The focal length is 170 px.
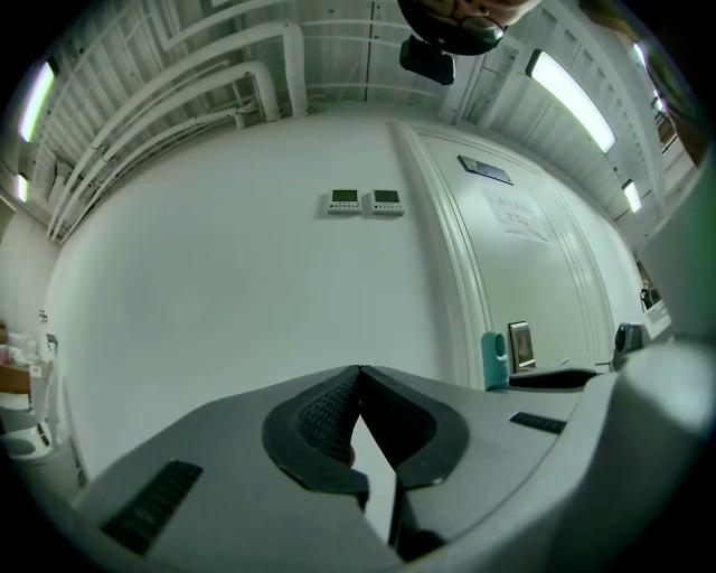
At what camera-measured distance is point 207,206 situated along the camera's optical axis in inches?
16.75

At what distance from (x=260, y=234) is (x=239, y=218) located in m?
0.105

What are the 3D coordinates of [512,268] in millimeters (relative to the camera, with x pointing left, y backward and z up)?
(-460, -394, 51)

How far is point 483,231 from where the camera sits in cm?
43.2

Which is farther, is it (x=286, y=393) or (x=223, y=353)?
(x=223, y=353)

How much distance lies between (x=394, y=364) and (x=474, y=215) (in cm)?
50.6

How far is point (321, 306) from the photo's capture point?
1.081ft

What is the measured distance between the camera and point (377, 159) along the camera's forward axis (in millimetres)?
521

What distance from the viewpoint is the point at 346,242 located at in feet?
1.264

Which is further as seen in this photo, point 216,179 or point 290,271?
point 216,179

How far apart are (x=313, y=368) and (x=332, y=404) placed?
24.1 cm

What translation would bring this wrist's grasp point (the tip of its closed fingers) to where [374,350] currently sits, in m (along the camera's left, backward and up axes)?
(-0.024, -0.193, -0.070)

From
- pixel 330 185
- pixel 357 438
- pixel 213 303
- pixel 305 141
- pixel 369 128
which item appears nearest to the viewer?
pixel 357 438

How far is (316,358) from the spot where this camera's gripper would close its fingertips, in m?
0.218

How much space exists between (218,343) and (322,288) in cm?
25.7

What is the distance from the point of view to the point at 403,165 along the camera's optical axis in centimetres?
51.7

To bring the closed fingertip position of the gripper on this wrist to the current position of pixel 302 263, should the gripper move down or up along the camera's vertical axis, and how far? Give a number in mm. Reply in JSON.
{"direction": "up", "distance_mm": 101}

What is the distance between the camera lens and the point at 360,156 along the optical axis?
524mm

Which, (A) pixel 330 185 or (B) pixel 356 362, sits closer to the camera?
(B) pixel 356 362

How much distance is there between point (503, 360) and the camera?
0.112 m

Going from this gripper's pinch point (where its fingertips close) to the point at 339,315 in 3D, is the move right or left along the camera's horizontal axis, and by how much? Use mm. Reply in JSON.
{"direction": "left", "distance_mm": 43}

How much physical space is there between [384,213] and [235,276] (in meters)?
0.399

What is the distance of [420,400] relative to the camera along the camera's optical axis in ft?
0.207

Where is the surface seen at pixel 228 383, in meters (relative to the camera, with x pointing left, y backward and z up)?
(0.258, -0.262, -0.198)

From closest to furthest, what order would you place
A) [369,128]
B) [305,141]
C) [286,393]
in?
[286,393], [305,141], [369,128]

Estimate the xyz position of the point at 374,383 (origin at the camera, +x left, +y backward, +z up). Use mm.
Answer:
(-9, -86, -55)

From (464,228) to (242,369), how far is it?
0.646 metres
